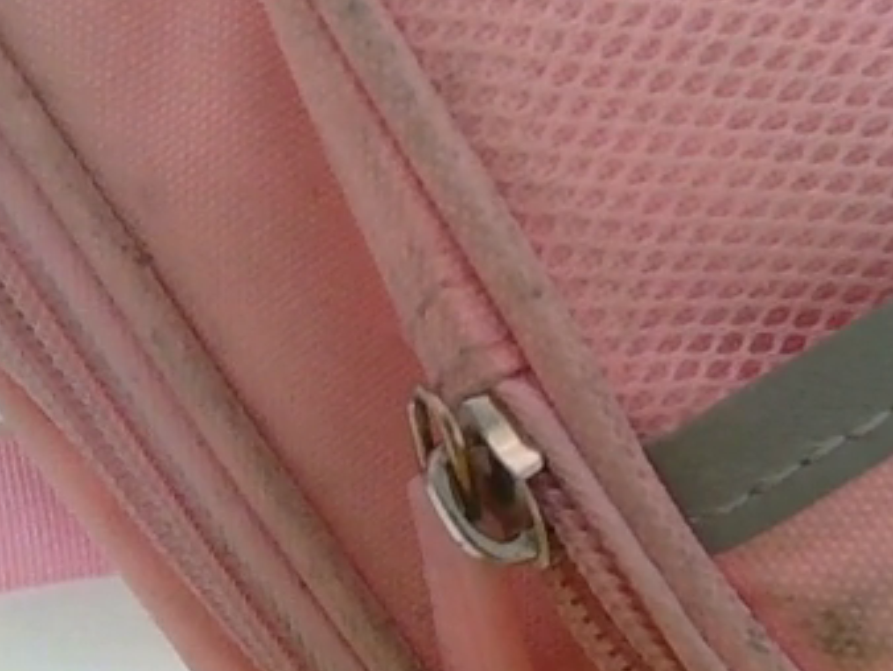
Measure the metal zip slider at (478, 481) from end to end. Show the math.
Real size ≈ 1.3 cm
Edges: (473, 396), (484, 559)
Apparent size = sqrt((484 - 473)^2 + (559 - 396)^2) = 163 px
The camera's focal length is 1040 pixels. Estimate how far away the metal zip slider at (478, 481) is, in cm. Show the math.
Distance = focal length * real size / apparent size = 1040 * 1.3 / 163 = 8.3 cm
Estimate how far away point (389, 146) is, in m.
0.077
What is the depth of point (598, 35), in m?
0.075
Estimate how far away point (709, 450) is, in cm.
7.4
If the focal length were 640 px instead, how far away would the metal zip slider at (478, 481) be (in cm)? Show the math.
Distance = focal length * real size / apparent size = 640 * 1.3 / 163 = 5.1 cm
